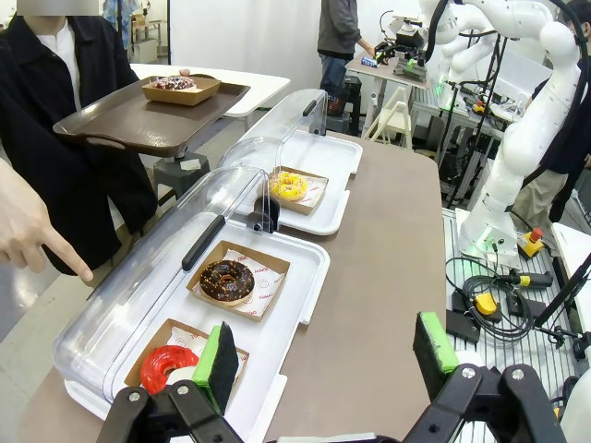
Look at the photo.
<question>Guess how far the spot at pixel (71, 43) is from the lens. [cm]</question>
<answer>It's roughly 46.2 centimetres from the lens.</answer>
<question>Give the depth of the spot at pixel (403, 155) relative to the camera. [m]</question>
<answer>1.050 metres from the camera.</answer>
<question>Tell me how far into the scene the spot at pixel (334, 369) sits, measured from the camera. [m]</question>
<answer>I'd estimate 0.486 metres.</answer>
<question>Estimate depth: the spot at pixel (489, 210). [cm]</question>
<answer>I'd say 87.5 centimetres.</answer>
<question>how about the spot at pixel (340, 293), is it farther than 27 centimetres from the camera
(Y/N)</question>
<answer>Y</answer>
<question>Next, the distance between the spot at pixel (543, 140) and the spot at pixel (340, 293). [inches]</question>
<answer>approx 25.4 inches</answer>
